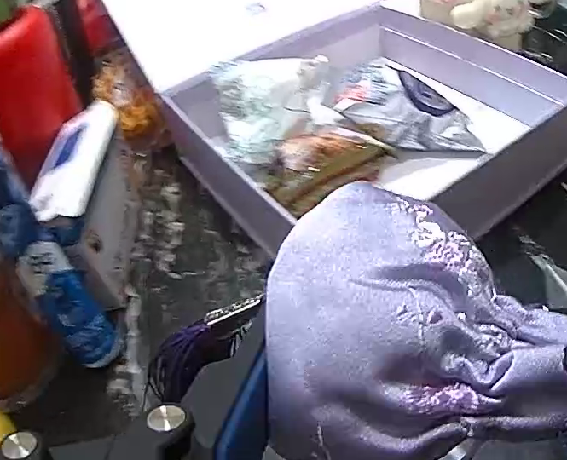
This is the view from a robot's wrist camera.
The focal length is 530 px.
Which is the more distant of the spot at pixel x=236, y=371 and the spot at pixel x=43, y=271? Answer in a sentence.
Out of the spot at pixel x=236, y=371 and the spot at pixel x=43, y=271, the one further from the camera is the spot at pixel x=43, y=271.

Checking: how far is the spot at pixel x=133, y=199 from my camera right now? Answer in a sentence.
In camera coordinates, the spot at pixel x=133, y=199 has a depth of 36.9 cm.

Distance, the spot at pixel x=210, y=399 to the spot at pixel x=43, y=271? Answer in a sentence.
distance from the spot at pixel x=210, y=399 to the spot at pixel x=43, y=271 is roughly 19.9 cm

